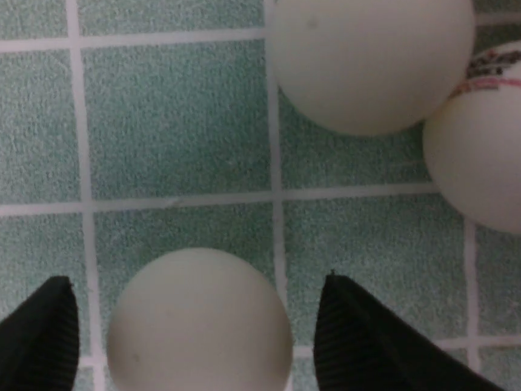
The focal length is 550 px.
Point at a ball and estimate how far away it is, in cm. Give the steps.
Location: (371, 35)
Edge pixels: (268, 45), (473, 45)
Span in the image = 473 − 268 = 205 px
Actual span ≈ 4.0 cm
Depth = focal length × actual span ÷ span in the image = 550 × 4.0 ÷ 205 = 10.7 cm
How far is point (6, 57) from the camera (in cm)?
13.2
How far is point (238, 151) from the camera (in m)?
0.134
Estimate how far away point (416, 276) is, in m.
0.138
